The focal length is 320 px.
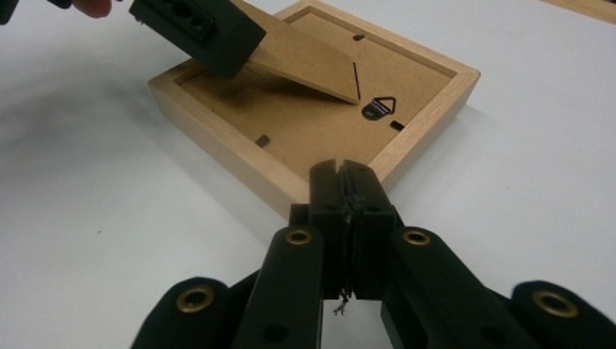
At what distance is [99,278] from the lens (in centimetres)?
12.7

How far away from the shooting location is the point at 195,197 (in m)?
0.15

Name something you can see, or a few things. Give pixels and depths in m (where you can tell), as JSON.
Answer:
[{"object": "small black hanger", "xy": [378, 108]}, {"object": "fold-out stand", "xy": [305, 58], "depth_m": 0.146}]

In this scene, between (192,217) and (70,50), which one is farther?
(70,50)

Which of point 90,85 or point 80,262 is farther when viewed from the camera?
point 90,85

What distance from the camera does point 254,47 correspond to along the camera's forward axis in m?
0.12

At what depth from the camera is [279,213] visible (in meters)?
0.14

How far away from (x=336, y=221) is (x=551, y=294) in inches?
1.68

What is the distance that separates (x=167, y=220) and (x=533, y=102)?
0.22 metres

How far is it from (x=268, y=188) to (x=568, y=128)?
177 millimetres

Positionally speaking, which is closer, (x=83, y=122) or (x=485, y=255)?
(x=485, y=255)

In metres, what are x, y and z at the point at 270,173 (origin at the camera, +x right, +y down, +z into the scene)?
(-0.014, 0.000, 0.122)

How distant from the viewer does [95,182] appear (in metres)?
0.15

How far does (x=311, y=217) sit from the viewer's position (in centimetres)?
7.6

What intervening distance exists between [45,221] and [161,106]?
0.243 feet

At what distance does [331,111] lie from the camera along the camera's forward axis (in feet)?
0.48

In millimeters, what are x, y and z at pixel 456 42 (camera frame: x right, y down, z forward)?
(110, -96, 231)

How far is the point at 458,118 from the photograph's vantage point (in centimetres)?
18.4
